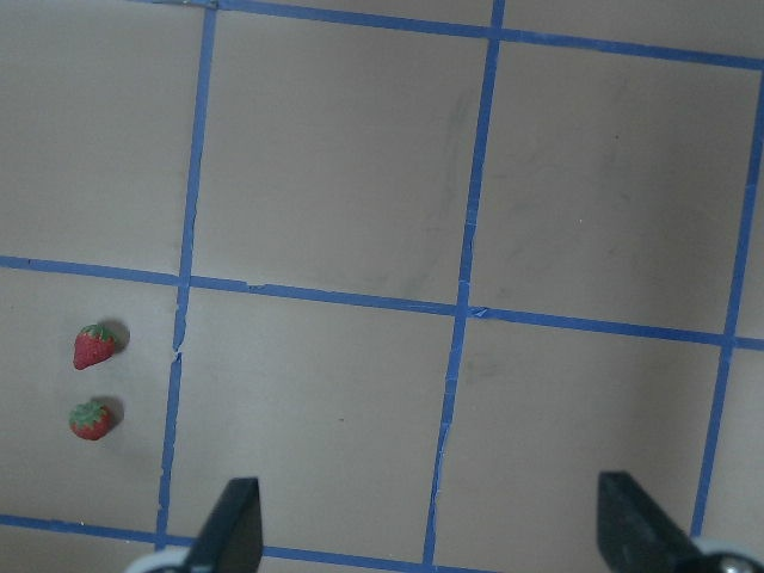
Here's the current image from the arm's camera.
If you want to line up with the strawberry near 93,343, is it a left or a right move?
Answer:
left
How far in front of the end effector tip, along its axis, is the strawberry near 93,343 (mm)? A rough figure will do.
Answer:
296
